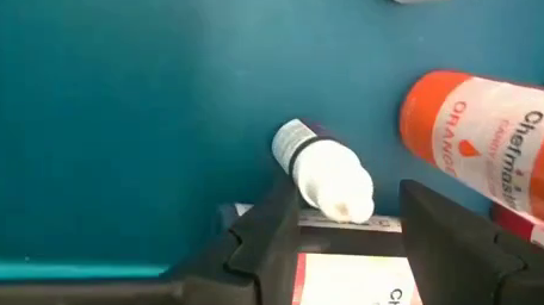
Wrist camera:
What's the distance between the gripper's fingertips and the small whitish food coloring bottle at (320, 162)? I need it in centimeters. 1.8cm away.
